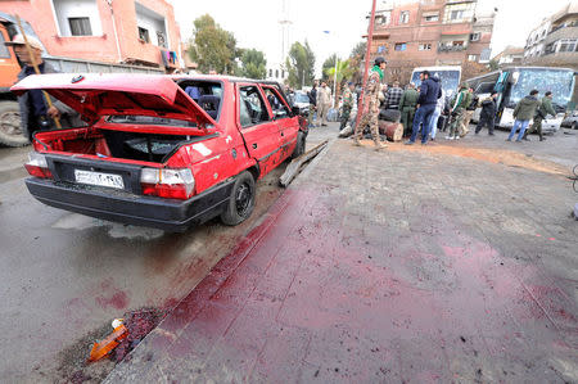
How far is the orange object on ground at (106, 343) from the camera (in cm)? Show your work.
Edges: (88, 360), (126, 327)
Actual size ≈ 29.5 cm
Size in pixels = √((126 - 88)² + (360 - 327)²) = 50 px
Focal length ≈ 260 px
Depth = focal length × actual size / size in pixels = 260 × 29.5 / 50 = 153.4 cm
